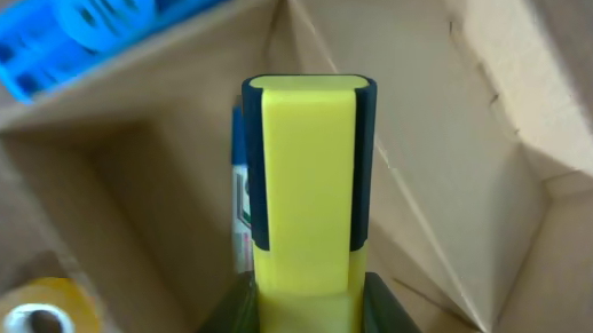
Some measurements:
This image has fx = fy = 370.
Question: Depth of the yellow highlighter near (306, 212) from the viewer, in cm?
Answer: 7.4 centimetres

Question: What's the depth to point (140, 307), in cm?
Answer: 18.5 centimetres

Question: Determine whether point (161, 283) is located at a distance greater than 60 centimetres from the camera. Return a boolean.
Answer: False

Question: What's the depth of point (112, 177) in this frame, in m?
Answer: 0.245 metres

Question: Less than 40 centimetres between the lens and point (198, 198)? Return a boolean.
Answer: True

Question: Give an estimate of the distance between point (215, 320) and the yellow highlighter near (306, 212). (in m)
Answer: 0.026 metres

